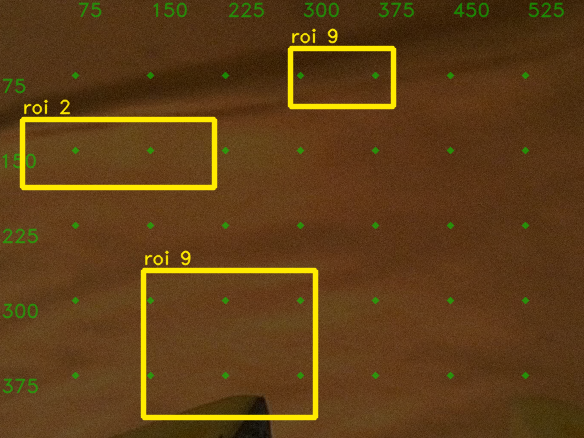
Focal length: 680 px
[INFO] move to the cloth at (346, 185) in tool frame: Left by 1 cm, up by 0 cm, forward by 7 cm
